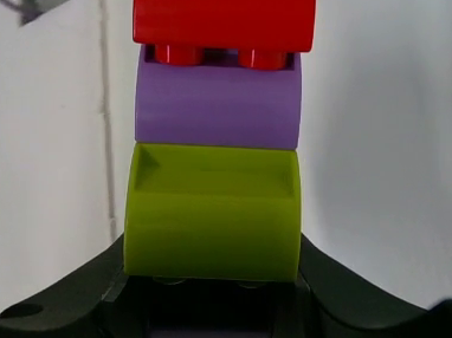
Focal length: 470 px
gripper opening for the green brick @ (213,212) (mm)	32
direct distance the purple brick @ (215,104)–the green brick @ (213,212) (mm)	20
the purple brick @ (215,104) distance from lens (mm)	89
